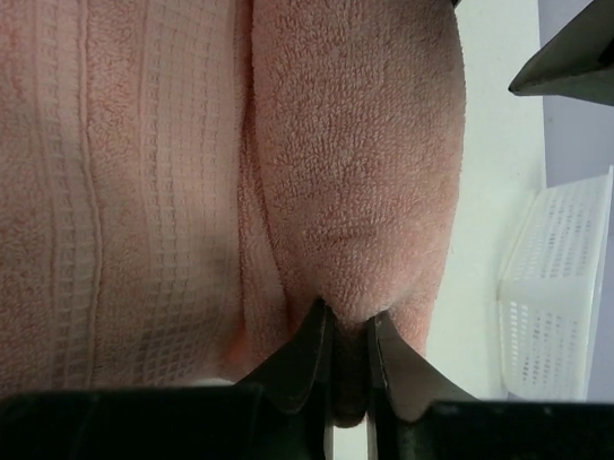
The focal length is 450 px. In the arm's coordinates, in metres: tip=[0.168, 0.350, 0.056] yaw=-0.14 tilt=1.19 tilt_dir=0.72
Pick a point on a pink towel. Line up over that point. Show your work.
Pink towel: pixel (216, 155)
Going straight down, the gripper lands at: (277, 303)
Error right in the picture ≈ -0.031 m
Error up in the picture ≈ 0.050 m
Picture right, in the arm's axes = (cos(yaw), sin(yaw)) = (cos(-0.14), sin(-0.14)) = (0.990, -0.140)
Picture up, in the arm's axes = (-sin(yaw), cos(yaw)) = (0.140, 0.990)
Move = error right × picture right + error up × picture up = -0.031 × (0.990, -0.140) + 0.050 × (0.140, 0.990) = (-0.024, 0.054) m
New position = tip + move = (0.168, 0.350) + (-0.024, 0.054) = (0.144, 0.404) m
Distance to move = √((-0.024)² + 0.054²) = 0.059 m
Already lined up (within 0.02 m)? 0.059 ≥ 0.02, so no
